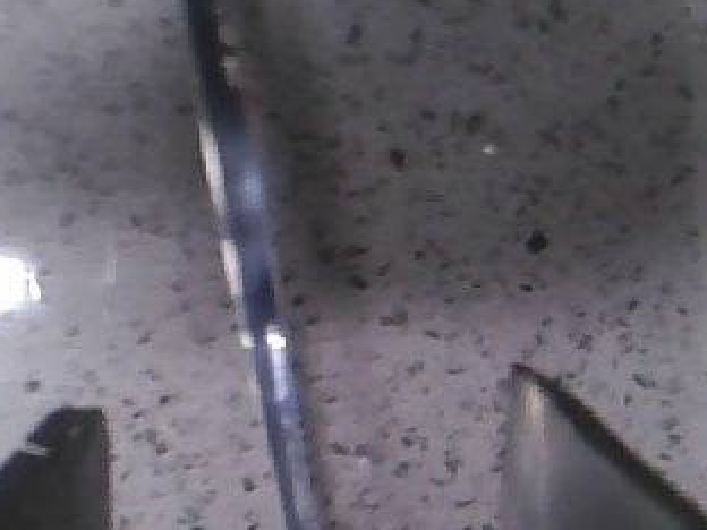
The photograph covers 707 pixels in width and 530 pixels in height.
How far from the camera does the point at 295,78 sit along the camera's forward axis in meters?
0.169

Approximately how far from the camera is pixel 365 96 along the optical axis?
0.563 feet

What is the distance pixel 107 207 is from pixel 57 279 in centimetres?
1.4

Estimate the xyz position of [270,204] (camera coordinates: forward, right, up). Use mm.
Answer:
(173, -13, 9)

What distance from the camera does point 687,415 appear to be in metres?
0.195

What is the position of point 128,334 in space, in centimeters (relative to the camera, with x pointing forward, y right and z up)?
(17.6, -3.6, -1.1)

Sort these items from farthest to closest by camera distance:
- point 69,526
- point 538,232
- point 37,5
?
point 538,232 > point 37,5 > point 69,526

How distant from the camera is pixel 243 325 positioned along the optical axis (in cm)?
17.7

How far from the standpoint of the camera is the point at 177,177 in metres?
0.170

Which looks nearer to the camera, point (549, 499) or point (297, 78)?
point (549, 499)

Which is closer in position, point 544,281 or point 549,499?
point 549,499

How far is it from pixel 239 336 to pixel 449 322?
0.034 metres

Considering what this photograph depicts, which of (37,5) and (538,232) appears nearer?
(37,5)

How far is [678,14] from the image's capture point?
0.175 metres

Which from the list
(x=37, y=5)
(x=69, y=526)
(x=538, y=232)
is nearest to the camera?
(x=69, y=526)

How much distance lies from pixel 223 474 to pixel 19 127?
6.5 cm

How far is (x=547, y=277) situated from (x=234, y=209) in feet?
0.172

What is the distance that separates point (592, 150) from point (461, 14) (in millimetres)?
31

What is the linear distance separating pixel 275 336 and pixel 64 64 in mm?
54

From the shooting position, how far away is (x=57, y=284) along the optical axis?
6.76 inches

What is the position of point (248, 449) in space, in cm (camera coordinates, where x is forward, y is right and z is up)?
(18.4, -1.7, -3.0)

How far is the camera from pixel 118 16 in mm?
162

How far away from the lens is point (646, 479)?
97 millimetres
